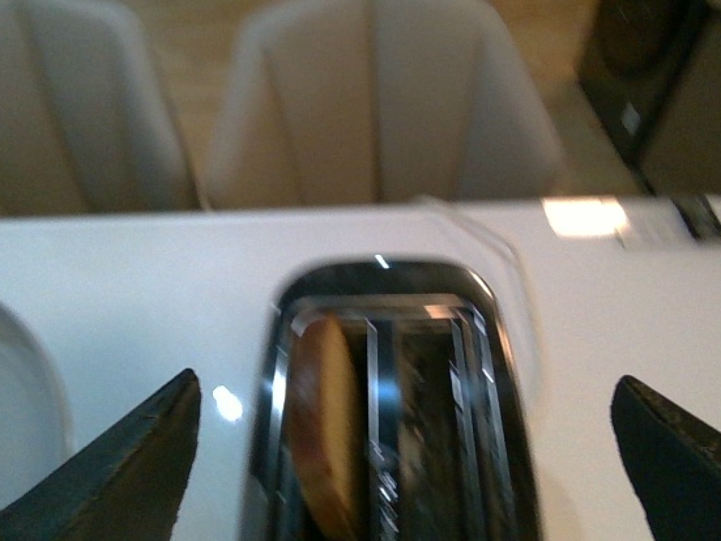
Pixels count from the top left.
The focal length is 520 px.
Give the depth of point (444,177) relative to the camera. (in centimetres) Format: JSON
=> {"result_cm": 81.1}
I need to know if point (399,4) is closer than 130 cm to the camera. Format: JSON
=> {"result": true}
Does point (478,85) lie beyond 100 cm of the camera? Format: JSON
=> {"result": false}
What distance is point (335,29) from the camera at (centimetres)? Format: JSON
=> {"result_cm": 70.7}
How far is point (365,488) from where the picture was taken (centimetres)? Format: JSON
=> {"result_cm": 28.4}
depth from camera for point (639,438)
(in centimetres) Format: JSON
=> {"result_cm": 9.1}
